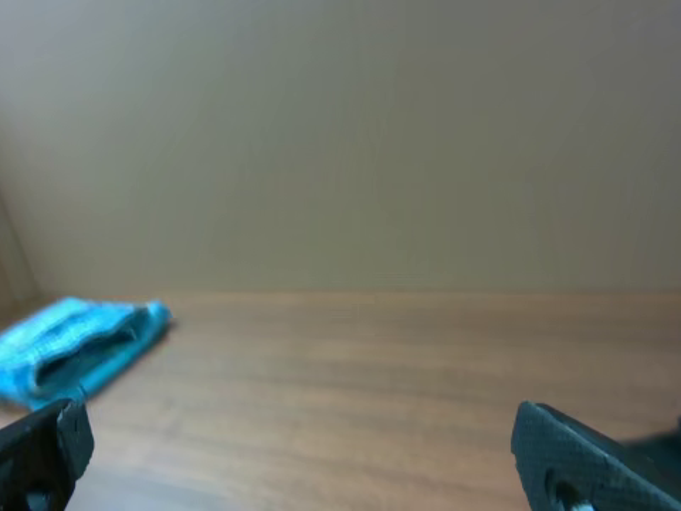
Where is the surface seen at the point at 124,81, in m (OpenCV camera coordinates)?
(-0.332, -0.267, 0.677)

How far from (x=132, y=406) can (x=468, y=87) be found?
523 millimetres

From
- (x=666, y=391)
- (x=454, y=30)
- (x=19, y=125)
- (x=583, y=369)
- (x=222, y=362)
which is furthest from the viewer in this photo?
(x=19, y=125)

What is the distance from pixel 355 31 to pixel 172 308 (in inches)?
19.95

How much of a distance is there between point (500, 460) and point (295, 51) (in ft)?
1.635

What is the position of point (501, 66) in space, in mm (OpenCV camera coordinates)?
(172, -205, 510)

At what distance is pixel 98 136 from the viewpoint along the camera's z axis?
73.9cm

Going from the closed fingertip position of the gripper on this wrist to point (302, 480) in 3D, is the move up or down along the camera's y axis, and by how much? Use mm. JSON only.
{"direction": "down", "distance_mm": 147}

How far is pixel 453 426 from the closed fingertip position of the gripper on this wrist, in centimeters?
34.4

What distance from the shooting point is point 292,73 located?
23.15 inches

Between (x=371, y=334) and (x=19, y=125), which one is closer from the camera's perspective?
(x=371, y=334)

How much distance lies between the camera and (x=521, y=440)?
9.9 centimetres

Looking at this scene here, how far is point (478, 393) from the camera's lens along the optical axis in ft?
1.437

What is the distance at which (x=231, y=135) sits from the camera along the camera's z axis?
2.149 ft

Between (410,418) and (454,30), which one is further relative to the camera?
(454,30)

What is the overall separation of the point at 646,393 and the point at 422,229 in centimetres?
30.1

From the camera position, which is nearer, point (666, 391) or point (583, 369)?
point (666, 391)

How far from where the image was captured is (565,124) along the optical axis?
0.514 metres

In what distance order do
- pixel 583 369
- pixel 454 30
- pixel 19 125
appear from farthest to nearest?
1. pixel 19 125
2. pixel 454 30
3. pixel 583 369

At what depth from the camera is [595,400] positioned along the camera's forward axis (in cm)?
40.7

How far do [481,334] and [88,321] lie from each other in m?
0.526

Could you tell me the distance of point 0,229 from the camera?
0.892 meters

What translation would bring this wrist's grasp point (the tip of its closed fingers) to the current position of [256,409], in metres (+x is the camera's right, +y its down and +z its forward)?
(-0.079, 0.123, 0.372)

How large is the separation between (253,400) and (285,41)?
43.3cm

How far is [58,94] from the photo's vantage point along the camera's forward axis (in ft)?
2.392

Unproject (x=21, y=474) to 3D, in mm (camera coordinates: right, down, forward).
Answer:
(-52, 36, 71)

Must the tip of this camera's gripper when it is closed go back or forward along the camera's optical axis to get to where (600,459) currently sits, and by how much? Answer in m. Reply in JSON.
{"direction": "back", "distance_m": 0.020}
